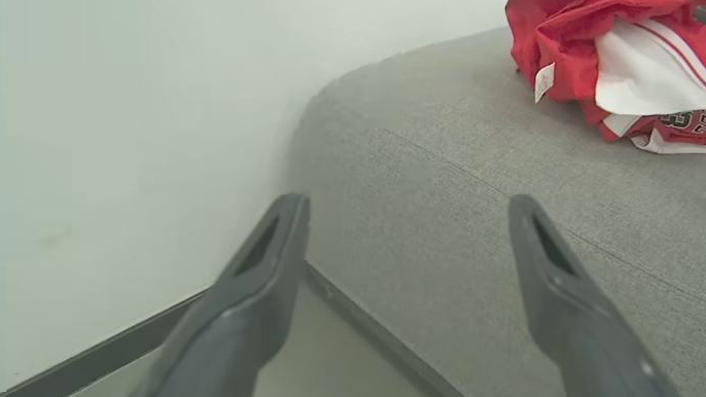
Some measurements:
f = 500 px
- Depth to the spot at pixel column 309, row 365, please. [cm] A rough figure will do.
- It's roughly 69 cm from the lens.
- How far does the camera sit from the spot at pixel column 492, row 373? [cm] A rough figure will do.
- The camera is 47 cm from the spot at pixel column 492, row 373.
- How far do you reckon the spot at pixel column 492, row 373 is from the spot at pixel column 517, row 389? [cm] A rough figure will do.
- 3 cm
- What's the depth of the spot at pixel column 265, row 174 in this frame? [cm] A rough figure will do.
- Roughly 71 cm.
- Distance of the spot at pixel column 422, row 265 from the lens? [cm] A rough figure will do.
- Maybe 50 cm.
- How far does the spot at pixel column 422, row 265 sit from the spot at pixel column 246, row 152? [cm] A rough figure will do.
- That's roughly 30 cm.
- camera to the spot at pixel column 646, row 205 longer than camera to the spot at pixel column 246, row 152?
- No
